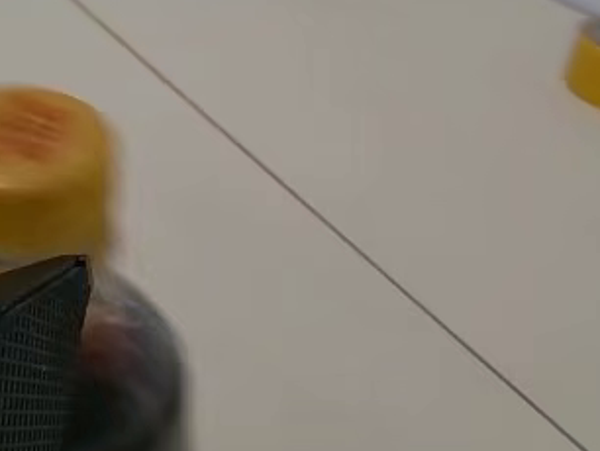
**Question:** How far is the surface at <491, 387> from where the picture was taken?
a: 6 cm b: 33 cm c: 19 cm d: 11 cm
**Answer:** b

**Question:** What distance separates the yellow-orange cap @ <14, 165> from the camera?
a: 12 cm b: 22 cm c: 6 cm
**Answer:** a

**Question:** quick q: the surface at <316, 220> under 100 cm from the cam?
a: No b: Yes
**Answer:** b

